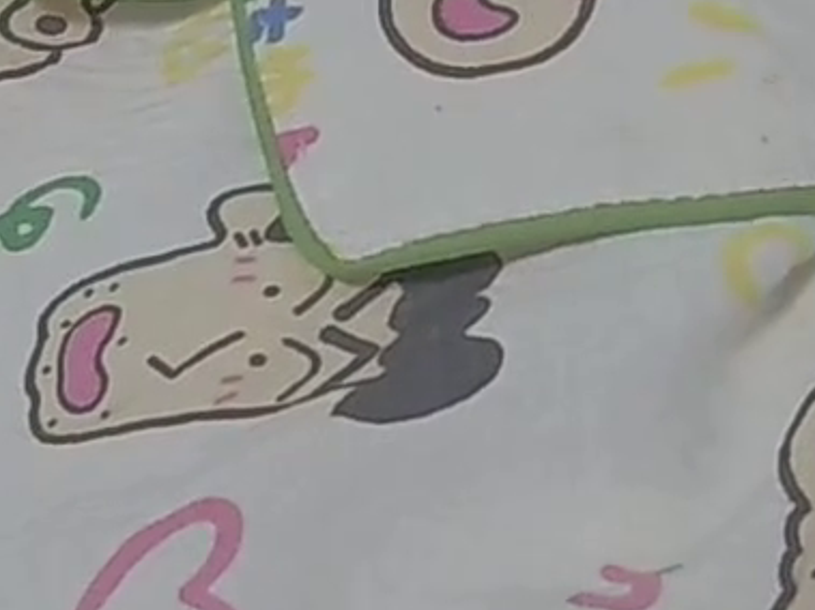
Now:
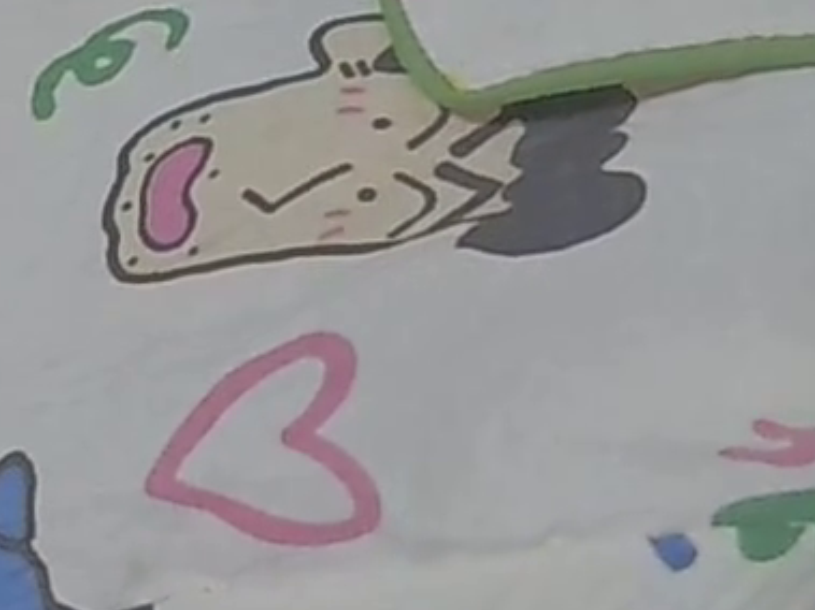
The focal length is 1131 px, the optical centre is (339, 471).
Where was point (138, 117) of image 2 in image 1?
[56, 283]
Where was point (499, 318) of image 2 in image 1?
[372, 480]
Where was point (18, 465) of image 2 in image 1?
out of view
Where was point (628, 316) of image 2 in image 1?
[487, 474]
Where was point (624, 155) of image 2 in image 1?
[486, 320]
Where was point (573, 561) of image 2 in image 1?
out of view
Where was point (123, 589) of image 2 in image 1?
out of view
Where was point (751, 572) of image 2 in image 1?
out of view
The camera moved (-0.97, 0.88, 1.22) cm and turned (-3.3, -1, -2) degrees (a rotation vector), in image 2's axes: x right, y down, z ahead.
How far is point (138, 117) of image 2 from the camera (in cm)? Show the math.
In image 1: (56, 283)
Lens distortion: too large to triangulate
Estimated depth ≈ 13.4 cm
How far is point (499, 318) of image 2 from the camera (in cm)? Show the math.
In image 1: (372, 480)
Lens distortion: small
With the camera's turn undone = (372, 480) rotated by (3.3, 1, 2) degrees = (393, 416)
Shift in x = 393 - 499 = -106 px
Pixels from centre = 393 - 339 = 54 px
Depth = (focal length × move right - pixels from centre × move ahead) / shift = (1131 × (-0.97) - 54 × 1.22) / (-106) = (-1097.07 - 65.88) / (-106) = -1162.95 / (-106) = 11.0 cm
